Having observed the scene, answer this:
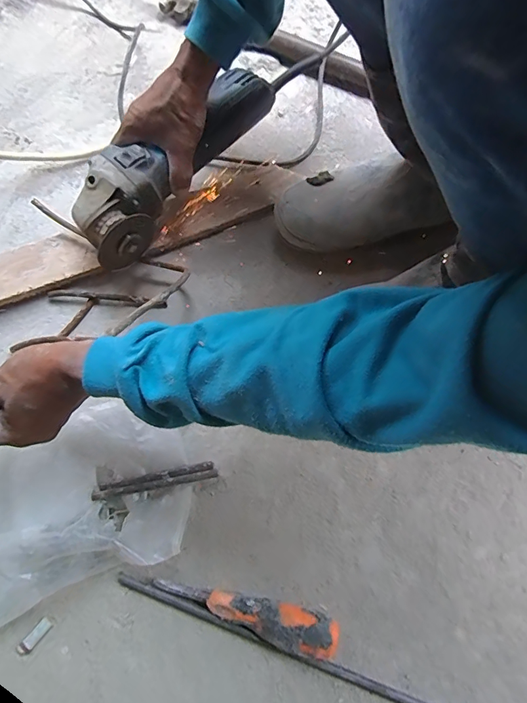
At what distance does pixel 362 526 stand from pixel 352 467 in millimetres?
55

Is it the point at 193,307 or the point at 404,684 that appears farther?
the point at 193,307

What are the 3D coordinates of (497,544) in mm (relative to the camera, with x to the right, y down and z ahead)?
(225, 185, 408)

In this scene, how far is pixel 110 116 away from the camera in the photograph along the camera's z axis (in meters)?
0.574

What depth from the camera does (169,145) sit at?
431 mm

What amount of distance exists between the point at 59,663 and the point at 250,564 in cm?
18.1

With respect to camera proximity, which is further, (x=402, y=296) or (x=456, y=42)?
(x=402, y=296)

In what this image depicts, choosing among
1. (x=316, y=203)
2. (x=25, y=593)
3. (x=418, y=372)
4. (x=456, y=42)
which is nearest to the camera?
(x=456, y=42)

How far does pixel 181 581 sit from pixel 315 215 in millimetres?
396

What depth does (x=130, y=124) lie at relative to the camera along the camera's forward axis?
1.407 feet

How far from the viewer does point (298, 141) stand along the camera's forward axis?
1.851 feet

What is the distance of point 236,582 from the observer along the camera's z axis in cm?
38.8

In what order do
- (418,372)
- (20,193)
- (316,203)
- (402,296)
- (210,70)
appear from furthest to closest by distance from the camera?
(20,193) → (316,203) → (210,70) → (402,296) → (418,372)

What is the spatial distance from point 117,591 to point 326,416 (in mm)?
294

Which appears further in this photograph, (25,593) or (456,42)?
(25,593)

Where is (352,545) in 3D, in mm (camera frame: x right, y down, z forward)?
(86, 185, 405)

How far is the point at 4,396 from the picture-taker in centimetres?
31.8

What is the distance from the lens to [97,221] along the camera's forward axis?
0.423 metres

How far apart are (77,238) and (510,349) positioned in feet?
1.524

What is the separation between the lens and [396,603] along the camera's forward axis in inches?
15.12

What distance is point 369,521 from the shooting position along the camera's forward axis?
16.26 inches

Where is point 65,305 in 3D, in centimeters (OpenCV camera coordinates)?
(-22.3, -5.2, 47.8)

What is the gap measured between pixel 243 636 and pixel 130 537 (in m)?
0.132
